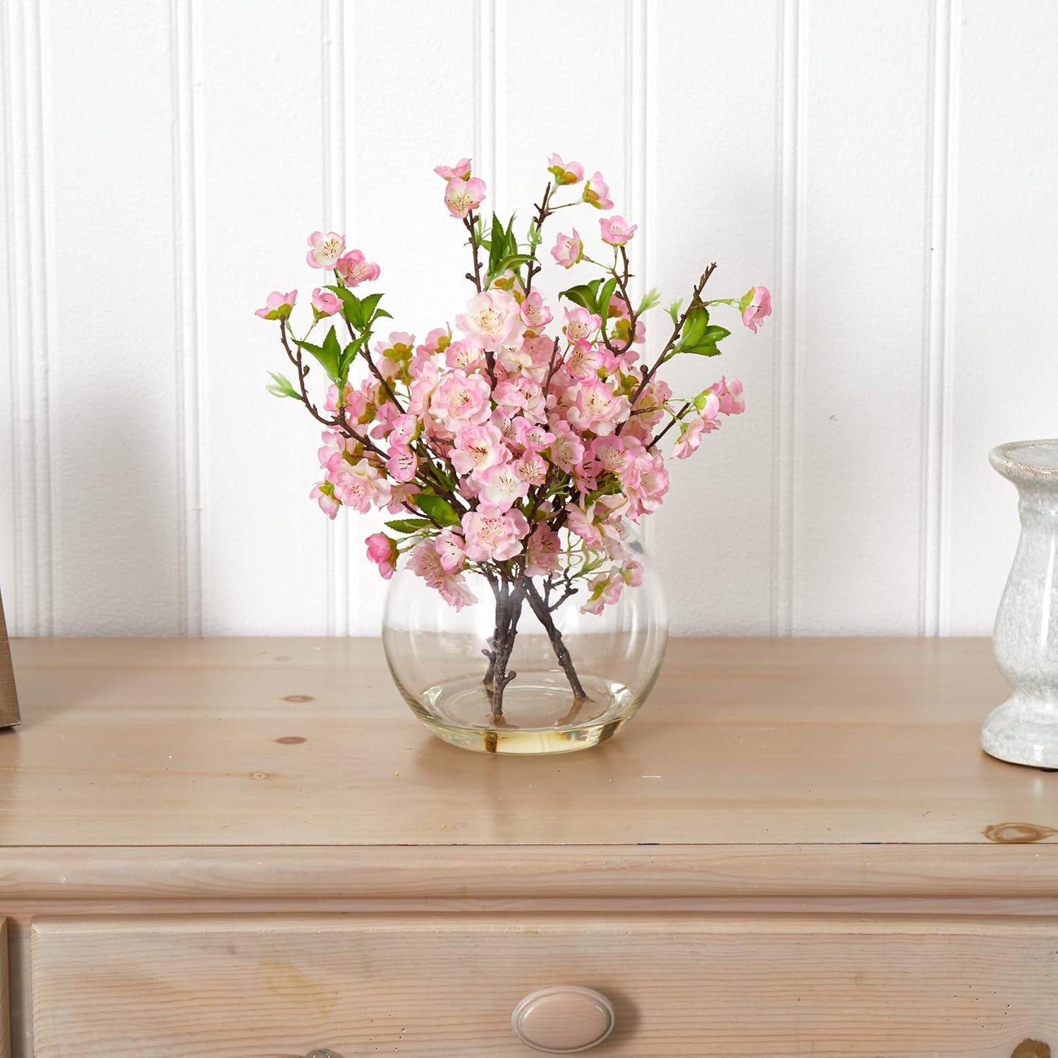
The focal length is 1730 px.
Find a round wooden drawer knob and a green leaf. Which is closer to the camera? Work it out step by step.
Round wooden drawer knob: at (563, 1019), depth ≈ 78.5 cm
Green leaf: at (496, 245), depth ≈ 86.4 cm
Compare the depths: 78.5 < 86.4
Answer: round wooden drawer knob
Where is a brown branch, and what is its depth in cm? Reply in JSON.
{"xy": [672, 338], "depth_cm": 89.0}
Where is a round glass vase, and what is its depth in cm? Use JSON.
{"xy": [530, 660], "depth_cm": 89.3}
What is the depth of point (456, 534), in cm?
86.4
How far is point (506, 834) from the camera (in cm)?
79.4
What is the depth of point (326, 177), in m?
1.130
